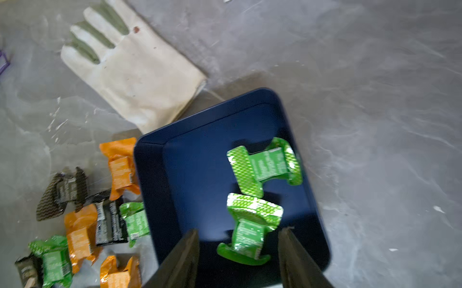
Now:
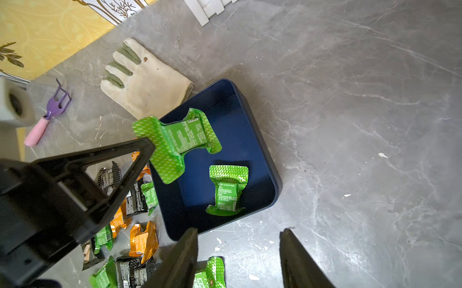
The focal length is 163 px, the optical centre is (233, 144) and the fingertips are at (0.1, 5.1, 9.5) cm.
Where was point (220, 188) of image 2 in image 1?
[241, 226]
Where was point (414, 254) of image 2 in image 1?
out of view
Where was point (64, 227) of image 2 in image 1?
out of view
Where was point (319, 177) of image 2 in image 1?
[362, 224]
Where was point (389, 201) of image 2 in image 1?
[439, 261]
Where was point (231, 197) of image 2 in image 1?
[255, 240]
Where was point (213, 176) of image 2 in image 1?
[233, 208]
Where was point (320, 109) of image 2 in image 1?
[372, 143]
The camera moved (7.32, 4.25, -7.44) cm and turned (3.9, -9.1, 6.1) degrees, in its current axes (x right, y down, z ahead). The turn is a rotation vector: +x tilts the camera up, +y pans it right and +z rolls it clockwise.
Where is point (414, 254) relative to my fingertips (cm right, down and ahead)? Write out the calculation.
Match in image 1: out of view, so can't triangulate
Estimated depth ≈ 20.0 cm
Right of the camera ≈ 22.3 cm
Down from the camera ≈ 12.7 cm
From the fingertips = (right, down, depth) − fingertips = (22.3, 12.7, 20.0) − (0.1, 5.1, 9.5) = (22.2, 7.6, 10.5) cm
Between the fingers? no
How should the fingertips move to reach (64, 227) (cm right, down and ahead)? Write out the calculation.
Match in image 1: out of view, so can't triangulate
Estimated depth ≈ 12.8 cm
Right of the camera ≈ -13.4 cm
Down from the camera ≈ 6.1 cm
From the fingertips = (right, down, depth) − fingertips = (-13.4, 6.1, 12.8) − (0.1, 5.1, 9.5) = (-13.5, 1.0, 3.3) cm
Between the fingers? no
